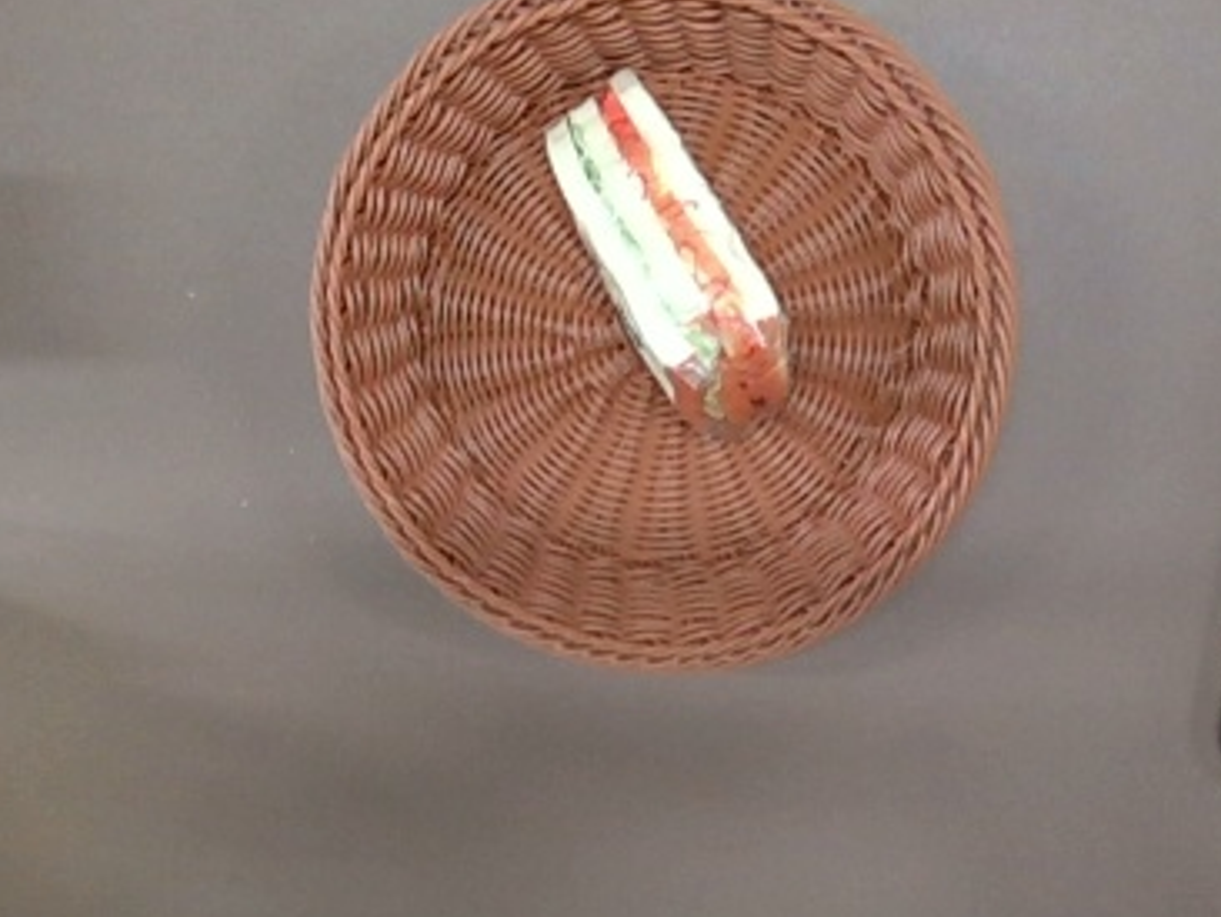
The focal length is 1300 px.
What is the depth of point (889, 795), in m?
0.634
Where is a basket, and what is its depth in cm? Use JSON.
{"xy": [482, 398], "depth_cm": 58.8}
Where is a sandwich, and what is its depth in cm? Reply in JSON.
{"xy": [665, 248], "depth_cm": 47.9}
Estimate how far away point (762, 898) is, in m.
0.652
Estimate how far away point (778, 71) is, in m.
0.533
